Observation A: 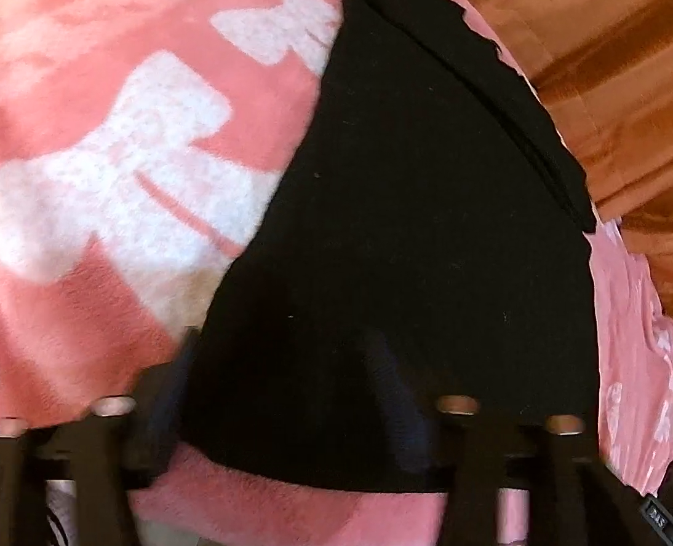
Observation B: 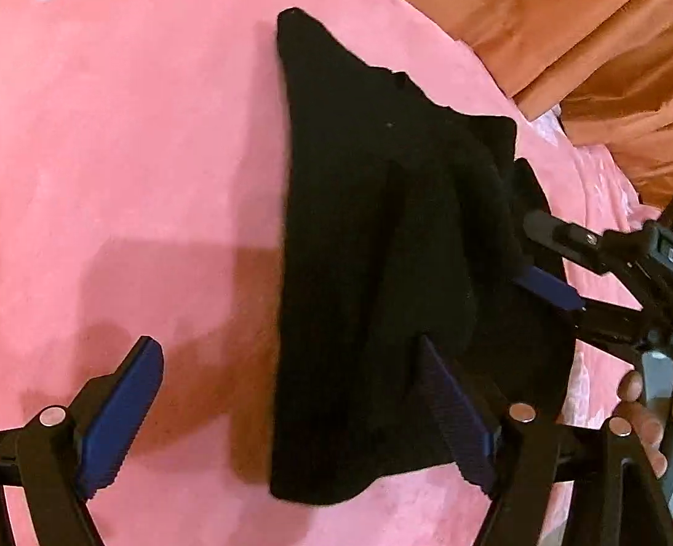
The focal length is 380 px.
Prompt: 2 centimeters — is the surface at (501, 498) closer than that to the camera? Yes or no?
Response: no

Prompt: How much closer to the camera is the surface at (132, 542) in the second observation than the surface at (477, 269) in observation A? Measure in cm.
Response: 9.4 centimeters

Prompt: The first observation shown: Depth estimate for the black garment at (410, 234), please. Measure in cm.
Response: approximately 16.9 centimeters

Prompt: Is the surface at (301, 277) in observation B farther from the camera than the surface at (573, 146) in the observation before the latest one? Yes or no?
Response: no

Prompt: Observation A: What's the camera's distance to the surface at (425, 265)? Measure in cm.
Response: approximately 16.9 centimeters

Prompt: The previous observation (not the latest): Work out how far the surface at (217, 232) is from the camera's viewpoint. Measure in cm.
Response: approximately 12.7 centimeters

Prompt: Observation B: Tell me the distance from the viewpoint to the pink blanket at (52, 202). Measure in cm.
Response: approximately 11.7 centimeters

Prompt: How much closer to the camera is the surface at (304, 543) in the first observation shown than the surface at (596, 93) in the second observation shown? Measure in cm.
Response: 41.7 centimeters

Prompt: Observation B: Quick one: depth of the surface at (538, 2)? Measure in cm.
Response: approximately 32.6 centimeters

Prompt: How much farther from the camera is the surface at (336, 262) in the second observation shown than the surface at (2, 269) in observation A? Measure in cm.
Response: 8.0 centimeters

